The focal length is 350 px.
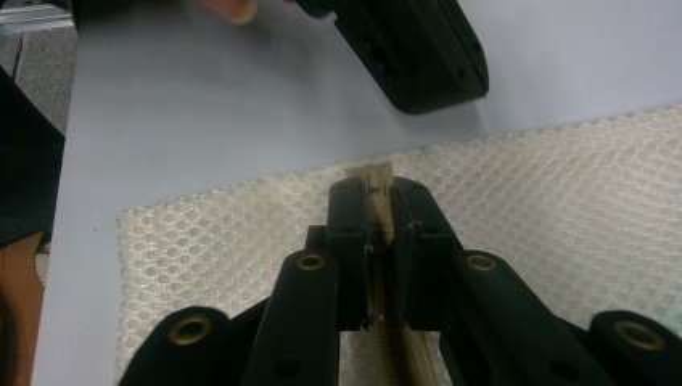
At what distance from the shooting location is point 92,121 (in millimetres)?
137

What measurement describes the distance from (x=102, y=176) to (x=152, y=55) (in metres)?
0.057

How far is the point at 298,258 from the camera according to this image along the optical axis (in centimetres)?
7.1

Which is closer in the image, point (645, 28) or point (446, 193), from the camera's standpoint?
point (446, 193)

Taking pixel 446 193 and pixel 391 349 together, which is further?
pixel 446 193

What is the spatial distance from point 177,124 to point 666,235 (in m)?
0.172

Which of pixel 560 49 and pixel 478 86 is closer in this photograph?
pixel 478 86

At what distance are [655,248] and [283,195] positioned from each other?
118 mm

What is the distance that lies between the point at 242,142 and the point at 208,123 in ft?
0.055

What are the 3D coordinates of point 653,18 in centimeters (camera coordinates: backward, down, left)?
(-14.8, -7.4, -13.3)

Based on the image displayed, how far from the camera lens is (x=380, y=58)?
0.301 feet

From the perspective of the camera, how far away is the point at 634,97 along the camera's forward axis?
0.134m

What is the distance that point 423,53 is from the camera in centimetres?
8.7

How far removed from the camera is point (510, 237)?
113 millimetres

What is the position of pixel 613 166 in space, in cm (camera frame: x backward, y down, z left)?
(-11.9, -0.9, -9.3)

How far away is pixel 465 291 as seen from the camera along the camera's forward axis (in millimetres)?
62

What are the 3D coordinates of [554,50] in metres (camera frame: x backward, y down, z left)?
(-0.143, -0.059, -0.088)

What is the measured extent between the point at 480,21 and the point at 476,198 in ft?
0.277

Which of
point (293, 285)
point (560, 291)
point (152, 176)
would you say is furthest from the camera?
point (152, 176)

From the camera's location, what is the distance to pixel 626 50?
14.2cm

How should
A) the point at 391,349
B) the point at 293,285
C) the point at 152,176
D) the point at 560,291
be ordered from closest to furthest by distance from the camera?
the point at 293,285, the point at 391,349, the point at 560,291, the point at 152,176

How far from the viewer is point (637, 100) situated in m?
0.133
